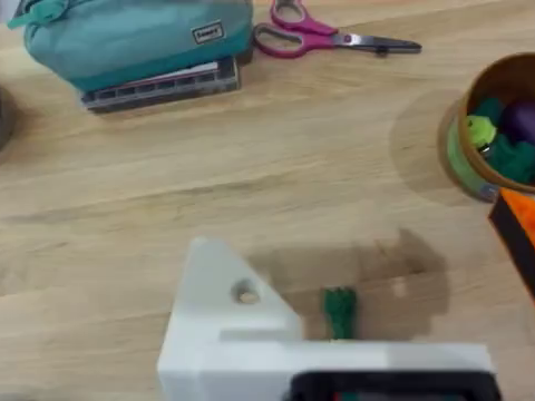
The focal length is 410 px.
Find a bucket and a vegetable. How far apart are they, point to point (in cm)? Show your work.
Bucket: pixel (531, 124), depth ≈ 45.7 cm
Vegetable: pixel (338, 312), depth ≈ 43.9 cm
Offset across the image ≈ 30.1 cm
Depth offset = 45.7 - 43.9 = 1.8 cm
Total distance = sqrt(offset across the image^2 + depth offset^2) = sqrt(30.1^2 + 1.8^2) = 30.2 cm
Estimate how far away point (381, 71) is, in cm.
54.3
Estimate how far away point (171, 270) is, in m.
0.477
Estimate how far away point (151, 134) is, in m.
0.532
